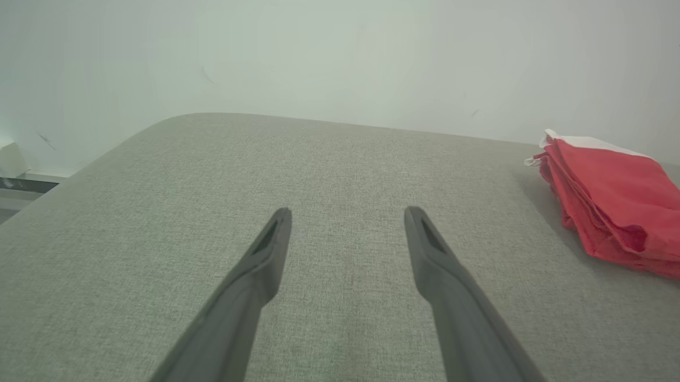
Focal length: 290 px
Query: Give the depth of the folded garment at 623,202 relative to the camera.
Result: 0.240 meters
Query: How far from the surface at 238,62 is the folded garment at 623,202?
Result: 0.658 meters
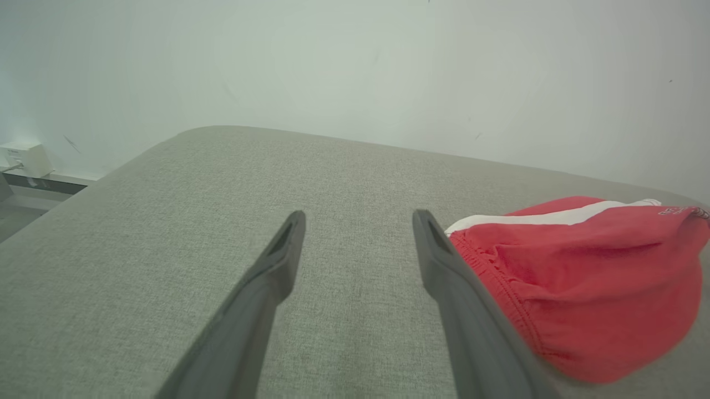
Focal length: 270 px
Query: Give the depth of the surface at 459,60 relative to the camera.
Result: 0.559 meters
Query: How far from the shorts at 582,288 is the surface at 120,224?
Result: 0.384 meters
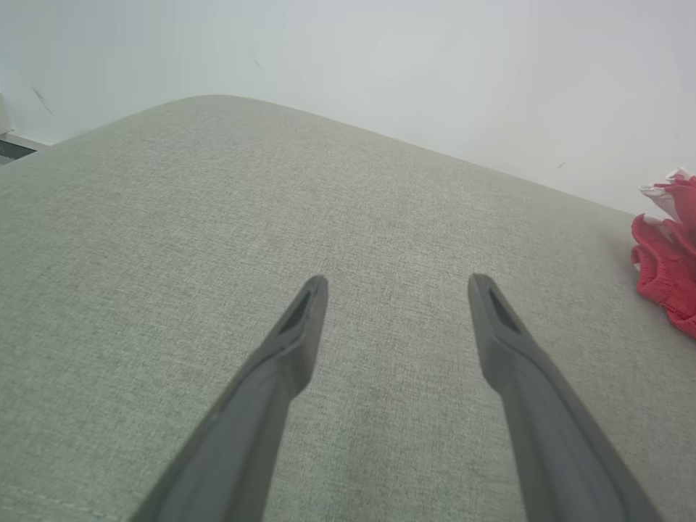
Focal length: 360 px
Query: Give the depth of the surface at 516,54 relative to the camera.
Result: 0.548 meters
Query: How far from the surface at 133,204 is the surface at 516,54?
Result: 0.592 meters
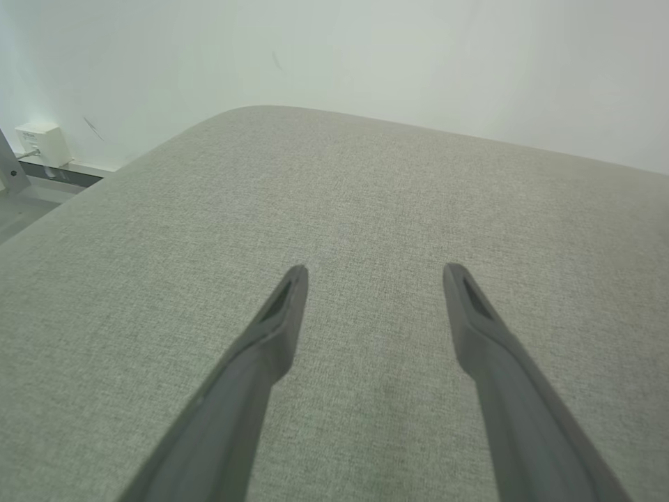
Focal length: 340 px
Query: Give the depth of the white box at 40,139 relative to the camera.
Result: 0.831 meters
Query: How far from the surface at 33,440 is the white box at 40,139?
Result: 0.928 meters
